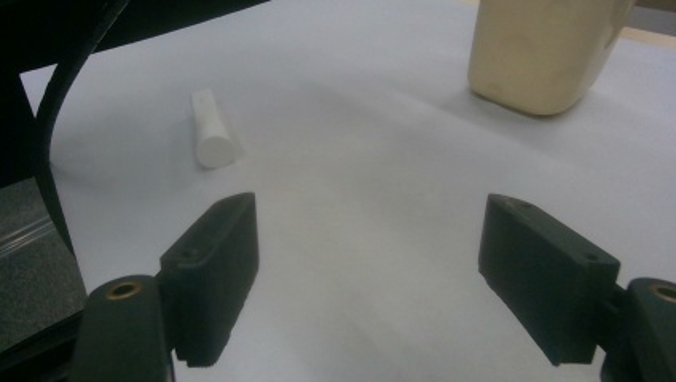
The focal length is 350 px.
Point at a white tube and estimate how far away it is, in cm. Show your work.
Position in the image: (214, 148)
Opposite edges: (196, 130), (227, 127)
Size in the image = sqrt((227 - 196)^2 + (130 - 127)^2) = 31 px
Physical size ≈ 2.3 cm
Depth = focal length * physical size / size in the image = 350 * 2.3 / 31 = 26.0 cm
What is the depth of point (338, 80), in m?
0.337
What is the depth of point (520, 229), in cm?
8.2
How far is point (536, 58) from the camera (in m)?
0.237
